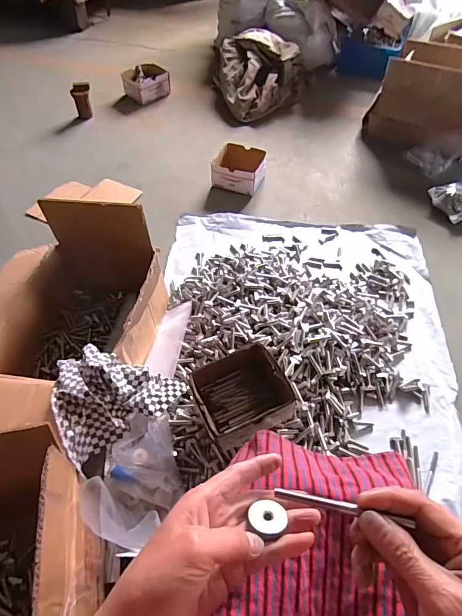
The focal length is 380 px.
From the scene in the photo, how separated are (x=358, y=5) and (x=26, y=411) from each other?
6.696 feet

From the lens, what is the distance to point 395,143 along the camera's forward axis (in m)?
1.427

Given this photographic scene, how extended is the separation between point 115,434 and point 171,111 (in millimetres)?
1444

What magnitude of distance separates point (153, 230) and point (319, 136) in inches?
31.09

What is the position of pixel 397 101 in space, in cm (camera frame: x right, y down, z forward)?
(59.3, -73.4, 135.2)

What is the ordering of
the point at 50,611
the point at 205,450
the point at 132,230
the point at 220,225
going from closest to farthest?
the point at 50,611, the point at 205,450, the point at 132,230, the point at 220,225

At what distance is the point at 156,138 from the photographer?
1.492m

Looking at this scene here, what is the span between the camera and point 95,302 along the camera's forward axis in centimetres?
91.1

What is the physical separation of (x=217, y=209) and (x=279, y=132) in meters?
0.492

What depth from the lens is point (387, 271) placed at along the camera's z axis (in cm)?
104.0

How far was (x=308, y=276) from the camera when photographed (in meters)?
1.032

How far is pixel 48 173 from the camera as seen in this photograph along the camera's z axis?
1.360 meters

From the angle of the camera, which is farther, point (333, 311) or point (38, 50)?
point (38, 50)

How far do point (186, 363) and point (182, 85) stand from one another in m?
1.450

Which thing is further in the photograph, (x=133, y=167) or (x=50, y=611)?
(x=133, y=167)

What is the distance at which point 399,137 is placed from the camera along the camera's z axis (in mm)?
1407

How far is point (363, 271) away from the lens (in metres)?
1.045

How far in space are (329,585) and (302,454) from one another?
0.118m

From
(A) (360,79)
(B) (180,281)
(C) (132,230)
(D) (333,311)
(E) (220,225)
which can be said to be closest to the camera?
(C) (132,230)

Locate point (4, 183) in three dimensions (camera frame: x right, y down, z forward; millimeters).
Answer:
(-775, -424, 1297)

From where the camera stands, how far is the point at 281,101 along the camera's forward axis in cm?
161.1

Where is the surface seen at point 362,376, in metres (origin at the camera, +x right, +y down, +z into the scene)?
(0.285, 0.148, 0.824)

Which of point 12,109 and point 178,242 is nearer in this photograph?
point 178,242
